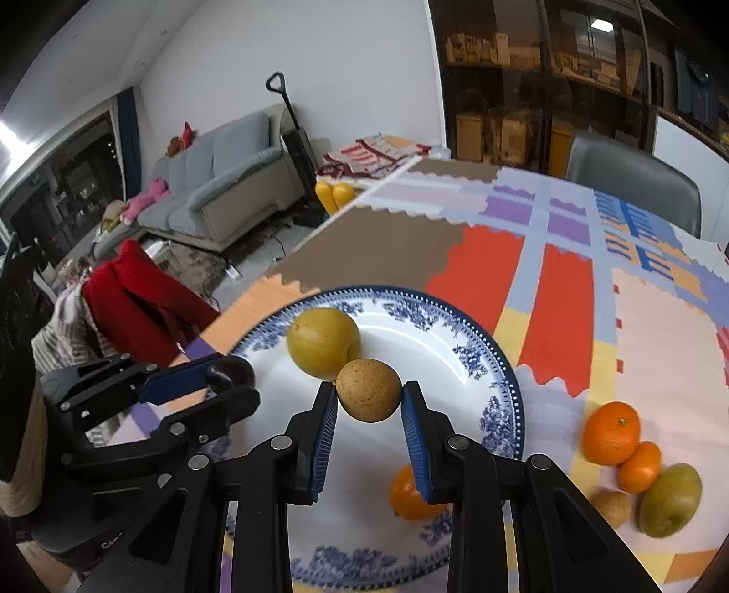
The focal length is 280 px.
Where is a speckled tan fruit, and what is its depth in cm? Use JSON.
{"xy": [368, 396], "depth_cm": 11.0}
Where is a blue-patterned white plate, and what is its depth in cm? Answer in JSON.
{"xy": [491, 369], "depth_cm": 16.8}
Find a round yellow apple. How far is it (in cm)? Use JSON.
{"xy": [325, 341], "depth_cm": 16.6}
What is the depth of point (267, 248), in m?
1.805
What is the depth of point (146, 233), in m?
2.615
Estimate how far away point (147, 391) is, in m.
0.112
